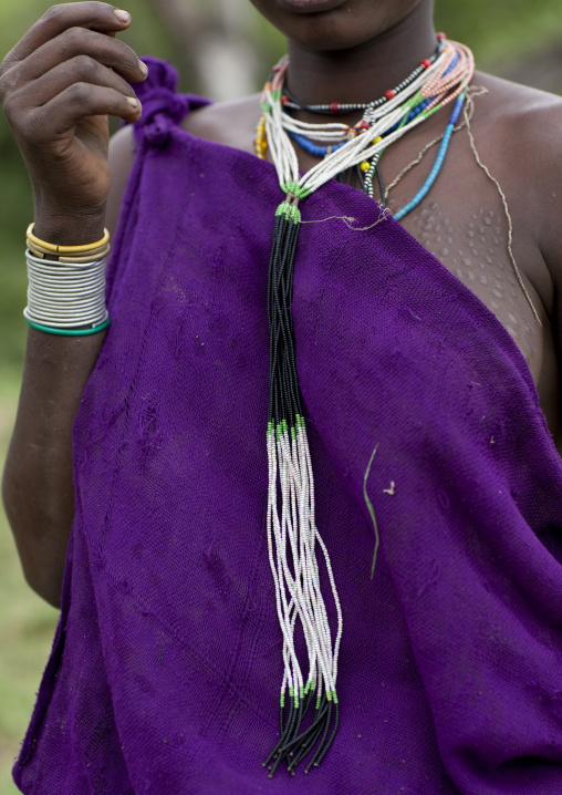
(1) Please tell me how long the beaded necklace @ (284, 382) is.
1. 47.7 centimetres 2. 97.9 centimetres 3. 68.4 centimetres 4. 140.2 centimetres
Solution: 1
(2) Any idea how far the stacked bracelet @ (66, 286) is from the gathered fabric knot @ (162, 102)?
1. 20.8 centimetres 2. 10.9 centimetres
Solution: 1
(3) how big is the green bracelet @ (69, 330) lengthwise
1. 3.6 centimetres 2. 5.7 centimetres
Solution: 2
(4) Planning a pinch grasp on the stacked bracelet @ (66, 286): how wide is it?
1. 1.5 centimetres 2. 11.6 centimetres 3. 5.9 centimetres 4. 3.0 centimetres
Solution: 3
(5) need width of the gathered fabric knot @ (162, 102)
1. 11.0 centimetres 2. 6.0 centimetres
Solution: 2
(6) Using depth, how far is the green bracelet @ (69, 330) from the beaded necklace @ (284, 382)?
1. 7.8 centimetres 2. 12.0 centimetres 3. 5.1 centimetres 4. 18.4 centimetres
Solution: 4
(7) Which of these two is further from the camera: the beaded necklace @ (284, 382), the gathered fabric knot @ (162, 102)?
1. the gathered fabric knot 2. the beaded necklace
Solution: 1
